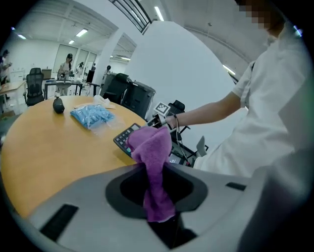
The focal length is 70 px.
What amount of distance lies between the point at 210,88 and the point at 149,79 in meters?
1.716

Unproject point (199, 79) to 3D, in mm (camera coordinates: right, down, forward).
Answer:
(1126, -1199, 1628)

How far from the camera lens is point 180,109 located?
1.884 m

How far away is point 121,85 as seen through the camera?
132.4 centimetres

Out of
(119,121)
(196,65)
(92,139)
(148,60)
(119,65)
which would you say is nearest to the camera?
(92,139)

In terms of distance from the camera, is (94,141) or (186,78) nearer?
(94,141)

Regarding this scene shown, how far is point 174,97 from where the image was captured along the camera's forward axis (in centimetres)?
192.6

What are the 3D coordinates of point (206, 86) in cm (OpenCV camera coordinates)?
(129.0, -104.0, 161.8)

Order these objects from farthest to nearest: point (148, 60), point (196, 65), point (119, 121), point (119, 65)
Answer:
point (119, 65) → point (148, 60) → point (196, 65) → point (119, 121)

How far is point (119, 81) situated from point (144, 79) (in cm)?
94.5

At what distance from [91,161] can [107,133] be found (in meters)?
0.179

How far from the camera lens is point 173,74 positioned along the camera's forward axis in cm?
178.2

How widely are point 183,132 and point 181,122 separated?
1.895 meters

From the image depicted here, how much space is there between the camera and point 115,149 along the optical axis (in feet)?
1.025

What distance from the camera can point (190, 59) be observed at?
1.532 metres

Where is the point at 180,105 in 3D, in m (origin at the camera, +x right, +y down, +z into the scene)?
(0.619, -0.542, 1.839)

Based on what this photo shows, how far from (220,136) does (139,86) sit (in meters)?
2.525

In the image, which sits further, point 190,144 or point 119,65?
point 119,65

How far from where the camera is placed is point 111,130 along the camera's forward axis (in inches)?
15.61

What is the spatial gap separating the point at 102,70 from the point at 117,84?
39.29 inches

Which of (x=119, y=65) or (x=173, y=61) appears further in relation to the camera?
(x=119, y=65)

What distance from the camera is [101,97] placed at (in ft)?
1.786

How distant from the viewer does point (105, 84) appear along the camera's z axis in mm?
1553
